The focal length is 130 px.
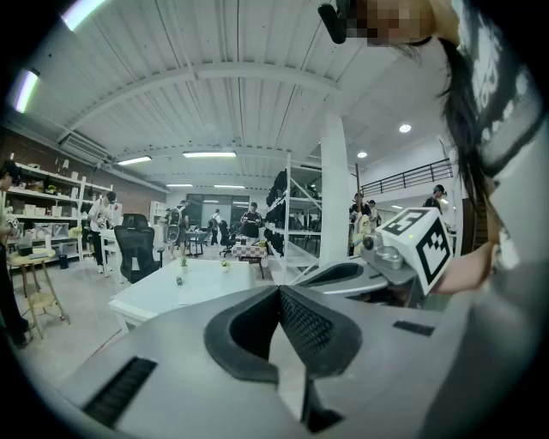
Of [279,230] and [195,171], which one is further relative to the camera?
[195,171]

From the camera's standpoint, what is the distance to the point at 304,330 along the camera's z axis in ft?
0.21

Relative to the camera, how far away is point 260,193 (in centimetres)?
492.1

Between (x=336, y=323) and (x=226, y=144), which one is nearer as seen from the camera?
(x=336, y=323)

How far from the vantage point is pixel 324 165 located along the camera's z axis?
152.3 centimetres

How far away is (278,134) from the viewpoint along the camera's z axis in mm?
2387

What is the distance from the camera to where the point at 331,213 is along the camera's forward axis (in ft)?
4.57

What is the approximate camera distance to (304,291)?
9.3 centimetres

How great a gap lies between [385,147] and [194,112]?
4.16 metres

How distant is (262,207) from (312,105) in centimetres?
373.0

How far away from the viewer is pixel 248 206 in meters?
4.75

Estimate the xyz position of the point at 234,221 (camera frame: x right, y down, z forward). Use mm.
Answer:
(-1521, 51, 4689)

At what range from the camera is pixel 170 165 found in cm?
349.8

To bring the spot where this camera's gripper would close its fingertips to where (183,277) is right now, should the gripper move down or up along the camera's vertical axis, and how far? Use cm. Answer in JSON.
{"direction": "down", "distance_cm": 30.0}

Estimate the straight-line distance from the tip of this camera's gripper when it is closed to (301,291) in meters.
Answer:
0.02

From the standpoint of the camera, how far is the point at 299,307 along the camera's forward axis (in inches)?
2.91

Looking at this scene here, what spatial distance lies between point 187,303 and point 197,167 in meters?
4.75

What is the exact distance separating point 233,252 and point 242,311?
249.6cm

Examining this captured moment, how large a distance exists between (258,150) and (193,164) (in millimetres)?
2450

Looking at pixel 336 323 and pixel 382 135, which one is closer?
pixel 336 323

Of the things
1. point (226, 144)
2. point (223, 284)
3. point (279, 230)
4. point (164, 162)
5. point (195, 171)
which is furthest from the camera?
point (195, 171)

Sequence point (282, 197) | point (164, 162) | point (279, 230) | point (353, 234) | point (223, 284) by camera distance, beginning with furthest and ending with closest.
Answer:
1. point (164, 162)
2. point (282, 197)
3. point (279, 230)
4. point (353, 234)
5. point (223, 284)

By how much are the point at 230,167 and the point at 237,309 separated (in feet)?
15.35

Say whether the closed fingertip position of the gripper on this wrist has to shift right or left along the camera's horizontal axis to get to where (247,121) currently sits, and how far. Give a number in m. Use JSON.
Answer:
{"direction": "left", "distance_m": 0.525}

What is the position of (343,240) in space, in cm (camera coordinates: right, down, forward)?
(77.7, 23.1, 136.3)

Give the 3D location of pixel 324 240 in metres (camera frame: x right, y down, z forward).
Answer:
(0.583, 0.240, 1.461)

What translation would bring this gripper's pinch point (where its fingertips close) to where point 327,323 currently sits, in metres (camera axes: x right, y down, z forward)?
(0.018, -0.002, -0.058)
